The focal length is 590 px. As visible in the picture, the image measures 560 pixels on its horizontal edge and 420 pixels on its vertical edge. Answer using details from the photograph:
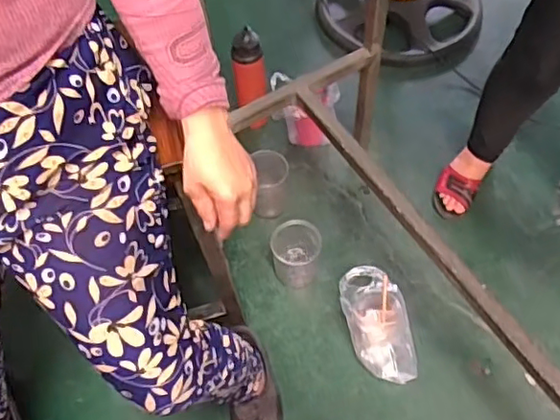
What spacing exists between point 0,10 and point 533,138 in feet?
4.464

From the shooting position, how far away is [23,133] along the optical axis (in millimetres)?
554

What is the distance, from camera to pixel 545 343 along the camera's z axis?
4.175 feet

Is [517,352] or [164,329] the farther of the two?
[517,352]

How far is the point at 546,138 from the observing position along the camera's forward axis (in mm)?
1543

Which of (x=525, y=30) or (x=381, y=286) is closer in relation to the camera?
(x=525, y=30)

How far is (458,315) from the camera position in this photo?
1.292 meters

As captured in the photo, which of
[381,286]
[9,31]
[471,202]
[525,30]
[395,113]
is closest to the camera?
[9,31]

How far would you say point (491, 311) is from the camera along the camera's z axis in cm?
92.3

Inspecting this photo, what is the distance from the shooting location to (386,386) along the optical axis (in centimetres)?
120.2

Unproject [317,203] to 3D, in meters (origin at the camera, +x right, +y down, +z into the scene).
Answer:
(0.095, -0.016, 1.474)

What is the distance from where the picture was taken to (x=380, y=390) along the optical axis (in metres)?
1.200

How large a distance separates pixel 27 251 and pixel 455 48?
156.7 cm

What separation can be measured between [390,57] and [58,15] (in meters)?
1.300

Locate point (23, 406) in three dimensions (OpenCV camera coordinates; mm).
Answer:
(-547, 418, 1258)

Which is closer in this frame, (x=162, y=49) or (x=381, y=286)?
(x=162, y=49)

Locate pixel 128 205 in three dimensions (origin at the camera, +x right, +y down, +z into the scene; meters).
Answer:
(-0.167, -0.005, 0.649)

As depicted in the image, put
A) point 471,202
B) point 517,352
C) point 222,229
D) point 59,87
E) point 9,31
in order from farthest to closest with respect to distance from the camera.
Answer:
point 471,202, point 517,352, point 222,229, point 59,87, point 9,31

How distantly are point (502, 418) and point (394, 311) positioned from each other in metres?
0.299

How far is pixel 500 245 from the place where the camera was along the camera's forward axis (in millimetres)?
1381

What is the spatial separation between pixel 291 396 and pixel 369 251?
38.2cm

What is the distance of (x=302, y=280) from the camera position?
135.2 cm

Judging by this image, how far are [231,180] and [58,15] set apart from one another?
22.9 centimetres
